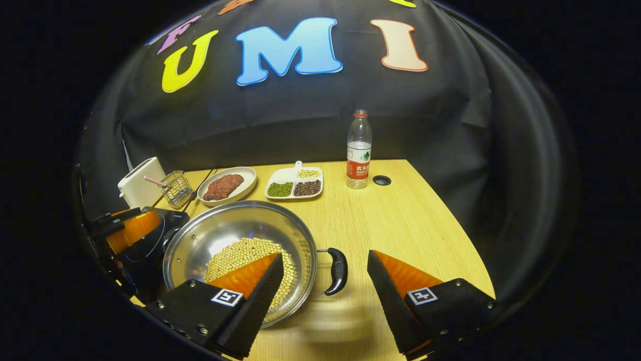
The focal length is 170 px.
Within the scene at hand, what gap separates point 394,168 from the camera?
1.704ft

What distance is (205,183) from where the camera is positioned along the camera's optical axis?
0.48 m

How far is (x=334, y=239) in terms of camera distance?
295 mm

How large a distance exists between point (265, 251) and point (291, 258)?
0.169 ft

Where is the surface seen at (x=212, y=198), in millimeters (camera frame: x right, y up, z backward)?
(-315, -55, -417)

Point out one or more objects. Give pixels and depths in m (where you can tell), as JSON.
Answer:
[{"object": "pot", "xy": [289, 231], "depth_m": 0.261}, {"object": "cooktop", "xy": [162, 232]}]

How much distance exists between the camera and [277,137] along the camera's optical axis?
539mm

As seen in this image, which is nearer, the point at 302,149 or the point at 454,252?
the point at 454,252

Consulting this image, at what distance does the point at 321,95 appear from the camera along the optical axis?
455 millimetres

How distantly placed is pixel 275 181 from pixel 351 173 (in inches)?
8.63

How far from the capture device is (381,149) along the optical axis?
547 mm

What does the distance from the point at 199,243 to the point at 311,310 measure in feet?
0.79

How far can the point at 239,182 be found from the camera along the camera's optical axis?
49.8 cm

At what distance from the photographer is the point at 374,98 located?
1.474 ft

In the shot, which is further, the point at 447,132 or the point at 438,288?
the point at 447,132

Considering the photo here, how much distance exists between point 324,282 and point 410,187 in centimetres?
34.9

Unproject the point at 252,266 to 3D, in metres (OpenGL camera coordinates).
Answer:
(-0.054, -0.076, -0.110)
